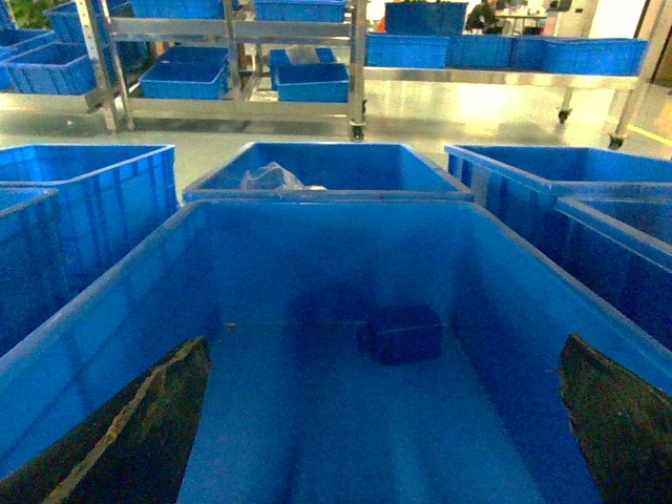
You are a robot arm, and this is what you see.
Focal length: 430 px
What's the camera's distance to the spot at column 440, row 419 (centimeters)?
38.3 centimeters.
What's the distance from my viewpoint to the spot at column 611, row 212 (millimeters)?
506 millimeters.
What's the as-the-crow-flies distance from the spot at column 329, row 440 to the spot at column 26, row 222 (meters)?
0.388 meters.
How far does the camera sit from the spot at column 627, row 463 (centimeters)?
7.7 centimeters.
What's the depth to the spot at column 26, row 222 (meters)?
0.447 meters.
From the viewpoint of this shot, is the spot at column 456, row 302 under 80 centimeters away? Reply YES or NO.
YES.
